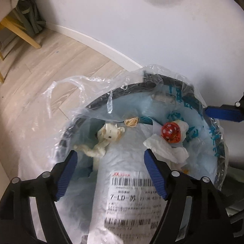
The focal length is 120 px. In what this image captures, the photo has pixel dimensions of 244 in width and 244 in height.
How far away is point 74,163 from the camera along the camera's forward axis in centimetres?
9.7

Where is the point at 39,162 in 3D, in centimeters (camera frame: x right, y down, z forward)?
(-36.0, 18.1, 39.2)

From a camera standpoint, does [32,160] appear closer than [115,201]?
No

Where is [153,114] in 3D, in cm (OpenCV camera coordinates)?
(4.9, -1.2, 17.7)

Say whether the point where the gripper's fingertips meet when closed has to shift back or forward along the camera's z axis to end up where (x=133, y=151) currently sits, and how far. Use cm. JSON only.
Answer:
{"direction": "forward", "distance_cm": 2.1}

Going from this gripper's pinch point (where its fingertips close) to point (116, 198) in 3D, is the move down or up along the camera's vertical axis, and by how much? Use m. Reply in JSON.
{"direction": "down", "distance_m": 0.054}

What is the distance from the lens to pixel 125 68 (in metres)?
0.49

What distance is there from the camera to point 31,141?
0.41 metres

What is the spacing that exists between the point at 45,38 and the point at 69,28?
284 millimetres

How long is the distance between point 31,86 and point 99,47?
419mm

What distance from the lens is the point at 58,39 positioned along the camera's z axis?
1.772ft

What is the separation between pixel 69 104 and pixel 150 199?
1.488ft

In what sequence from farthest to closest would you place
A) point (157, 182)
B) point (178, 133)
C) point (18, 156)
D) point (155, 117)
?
point (18, 156) → point (155, 117) → point (178, 133) → point (157, 182)

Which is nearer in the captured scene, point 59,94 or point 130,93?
point 130,93

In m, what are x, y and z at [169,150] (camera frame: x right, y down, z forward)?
(0.066, 0.039, 0.148)

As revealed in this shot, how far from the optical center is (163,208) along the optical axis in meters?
0.11

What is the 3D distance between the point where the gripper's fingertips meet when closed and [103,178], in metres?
0.04

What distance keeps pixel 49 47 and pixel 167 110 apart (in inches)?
31.03

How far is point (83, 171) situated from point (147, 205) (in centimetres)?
9.4

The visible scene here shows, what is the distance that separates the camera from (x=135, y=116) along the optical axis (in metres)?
0.18

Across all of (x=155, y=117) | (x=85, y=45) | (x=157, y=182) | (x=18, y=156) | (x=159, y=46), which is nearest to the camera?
(x=157, y=182)

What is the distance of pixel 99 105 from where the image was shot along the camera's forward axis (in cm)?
12.2

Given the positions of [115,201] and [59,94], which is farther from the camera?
[59,94]

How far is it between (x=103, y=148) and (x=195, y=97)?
145mm

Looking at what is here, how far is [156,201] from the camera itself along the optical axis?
0.371 ft

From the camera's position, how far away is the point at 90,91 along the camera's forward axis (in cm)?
19.2

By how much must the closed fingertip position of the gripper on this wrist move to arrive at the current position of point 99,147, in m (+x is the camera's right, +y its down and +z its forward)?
(-0.018, 0.001, 0.024)
